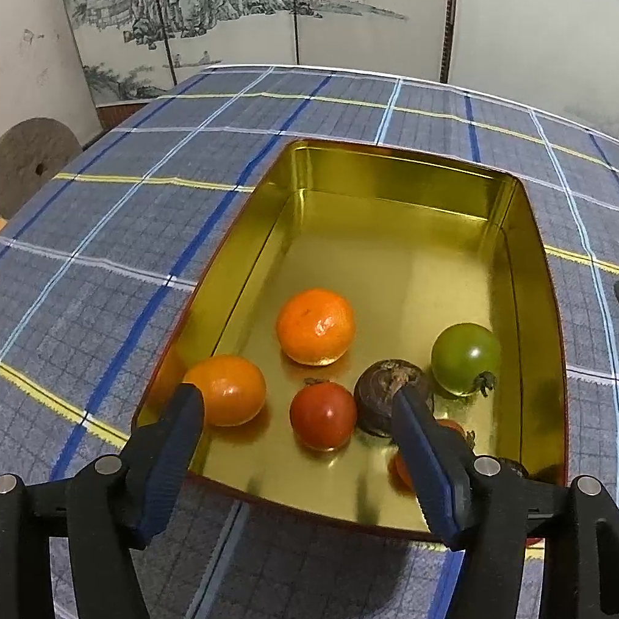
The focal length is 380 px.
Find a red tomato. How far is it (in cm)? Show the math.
Position in the image: (323, 415)
Edges: (291, 425), (356, 410)
Size in the image = √((356 − 291)² + (425 − 410)²) = 67 px
Real size ≈ 2.9 cm
Distance from the camera = focal length × real size ÷ size in the image = 380 × 2.9 ÷ 67 = 16.4 cm
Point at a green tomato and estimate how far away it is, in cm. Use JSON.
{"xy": [466, 359], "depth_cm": 16.3}
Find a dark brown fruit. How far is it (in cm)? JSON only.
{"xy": [380, 390], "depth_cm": 16.2}
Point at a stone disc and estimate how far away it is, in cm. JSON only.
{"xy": [29, 173], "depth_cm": 116.8}
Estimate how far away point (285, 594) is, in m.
0.126
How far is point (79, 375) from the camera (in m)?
0.202
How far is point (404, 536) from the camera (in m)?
0.108
